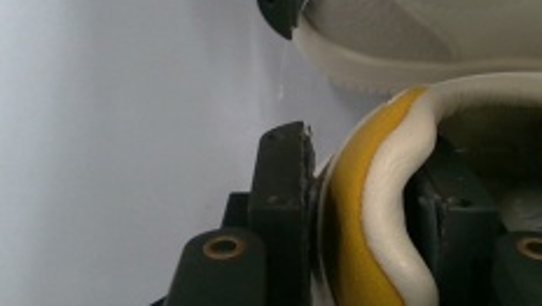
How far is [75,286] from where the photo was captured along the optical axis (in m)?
0.156

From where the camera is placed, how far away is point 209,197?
6.42 inches

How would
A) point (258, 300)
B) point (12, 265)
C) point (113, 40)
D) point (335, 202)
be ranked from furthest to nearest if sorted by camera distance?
1. point (113, 40)
2. point (12, 265)
3. point (335, 202)
4. point (258, 300)

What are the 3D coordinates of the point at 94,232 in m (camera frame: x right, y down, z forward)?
(-0.054, 0.024, 0.161)

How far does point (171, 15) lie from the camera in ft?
0.597

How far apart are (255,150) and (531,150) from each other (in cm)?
9.1

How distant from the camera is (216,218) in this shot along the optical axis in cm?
16.1

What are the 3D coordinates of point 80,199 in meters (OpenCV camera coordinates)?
(-0.059, 0.014, 0.164)

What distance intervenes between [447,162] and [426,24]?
4.1cm

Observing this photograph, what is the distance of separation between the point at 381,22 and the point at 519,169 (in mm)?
43

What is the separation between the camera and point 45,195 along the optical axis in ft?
0.540

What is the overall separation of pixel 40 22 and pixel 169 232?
8.9cm

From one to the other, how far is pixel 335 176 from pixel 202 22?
11.3 centimetres

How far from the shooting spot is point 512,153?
0.094m

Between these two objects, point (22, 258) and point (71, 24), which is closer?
point (22, 258)

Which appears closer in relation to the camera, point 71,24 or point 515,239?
point 515,239

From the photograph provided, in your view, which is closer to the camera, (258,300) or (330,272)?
(258,300)

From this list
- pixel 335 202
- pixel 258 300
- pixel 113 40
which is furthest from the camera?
pixel 113 40

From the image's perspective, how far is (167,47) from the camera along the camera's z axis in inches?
7.02

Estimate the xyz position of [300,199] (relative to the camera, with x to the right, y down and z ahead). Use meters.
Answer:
(0.005, 0.007, 0.077)

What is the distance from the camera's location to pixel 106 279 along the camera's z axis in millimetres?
157

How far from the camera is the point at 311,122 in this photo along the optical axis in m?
0.170
